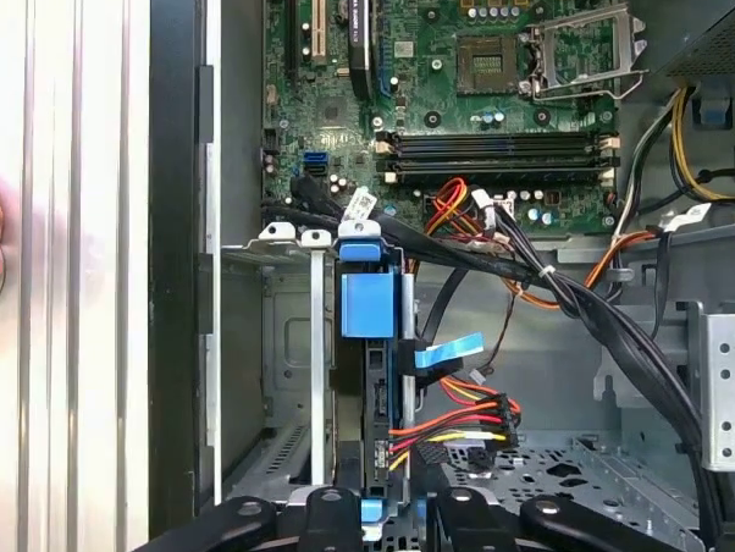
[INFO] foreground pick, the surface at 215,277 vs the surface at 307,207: The surface at 215,277
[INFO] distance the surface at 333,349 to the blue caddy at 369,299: 2.7 centimetres
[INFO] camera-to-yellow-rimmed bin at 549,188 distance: Not visible
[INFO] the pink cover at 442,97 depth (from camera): Not in frame
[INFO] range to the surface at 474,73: 34.0 centimetres
